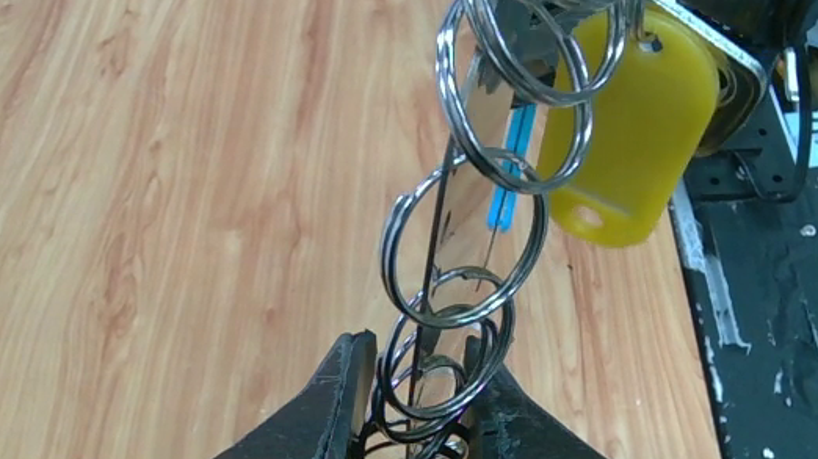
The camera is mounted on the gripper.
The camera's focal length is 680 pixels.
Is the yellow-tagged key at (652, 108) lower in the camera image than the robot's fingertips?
no

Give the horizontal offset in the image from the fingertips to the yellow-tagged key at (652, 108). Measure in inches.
1.2 to the right

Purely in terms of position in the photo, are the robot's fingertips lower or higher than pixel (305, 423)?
higher

